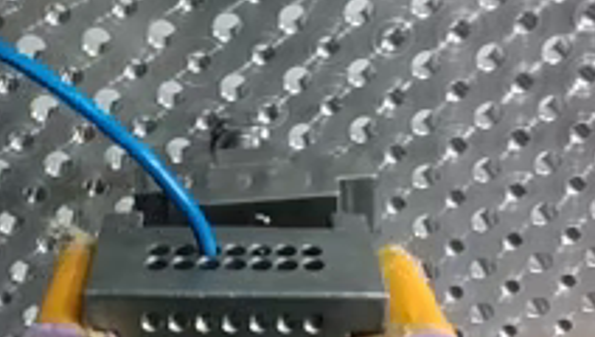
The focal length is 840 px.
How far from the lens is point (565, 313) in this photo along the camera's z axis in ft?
1.053

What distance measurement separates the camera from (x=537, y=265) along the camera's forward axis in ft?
1.025

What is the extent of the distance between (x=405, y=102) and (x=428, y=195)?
1.42 inches

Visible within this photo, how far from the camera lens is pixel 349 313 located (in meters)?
0.126

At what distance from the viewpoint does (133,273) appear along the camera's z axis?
0.416ft

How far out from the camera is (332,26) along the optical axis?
0.257 m

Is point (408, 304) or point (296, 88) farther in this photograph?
point (296, 88)

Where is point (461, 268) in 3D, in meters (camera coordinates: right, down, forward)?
(0.058, 0.035, 0.307)

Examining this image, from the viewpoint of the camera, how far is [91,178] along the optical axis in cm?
27.3

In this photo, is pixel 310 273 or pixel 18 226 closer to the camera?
pixel 310 273

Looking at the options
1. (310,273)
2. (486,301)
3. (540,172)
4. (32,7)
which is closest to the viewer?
(310,273)

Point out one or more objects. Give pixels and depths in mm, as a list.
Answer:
- grey connector (231,276): 126 mm

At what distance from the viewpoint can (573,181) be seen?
297 millimetres

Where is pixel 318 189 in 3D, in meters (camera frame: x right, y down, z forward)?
(0.003, 0.003, 0.138)

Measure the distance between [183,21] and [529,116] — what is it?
115 millimetres

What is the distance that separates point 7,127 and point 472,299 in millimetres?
174

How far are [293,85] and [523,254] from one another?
10.5cm

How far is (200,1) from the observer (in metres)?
0.249
